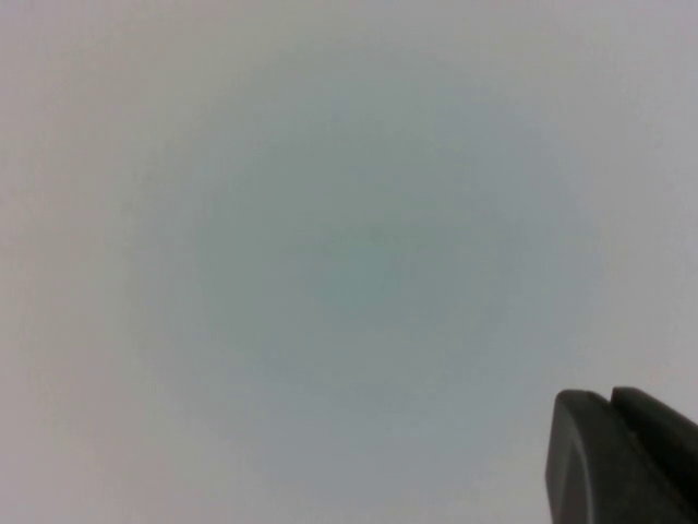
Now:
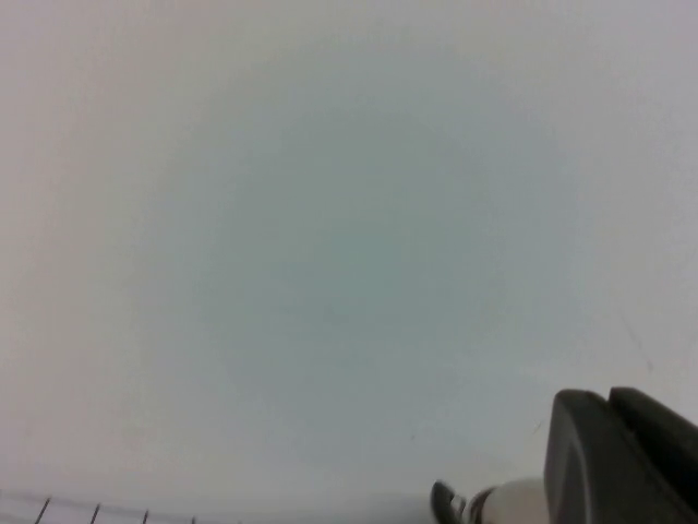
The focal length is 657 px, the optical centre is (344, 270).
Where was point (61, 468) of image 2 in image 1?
out of view
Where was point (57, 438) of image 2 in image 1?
out of view
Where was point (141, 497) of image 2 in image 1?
out of view
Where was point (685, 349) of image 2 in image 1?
out of view
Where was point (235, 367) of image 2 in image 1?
out of view
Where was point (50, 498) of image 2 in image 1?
out of view
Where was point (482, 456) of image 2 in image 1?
out of view
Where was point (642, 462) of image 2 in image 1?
on the gripper
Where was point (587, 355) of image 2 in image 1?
out of view
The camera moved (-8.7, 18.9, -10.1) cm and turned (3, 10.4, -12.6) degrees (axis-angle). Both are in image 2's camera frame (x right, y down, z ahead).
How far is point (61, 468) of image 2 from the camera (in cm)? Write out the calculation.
Match in image 1: out of view, so can't triangulate
Depth ≈ 69.7 cm
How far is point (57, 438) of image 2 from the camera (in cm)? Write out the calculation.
Match in image 1: out of view, so can't triangulate
Depth ≈ 68.6 cm
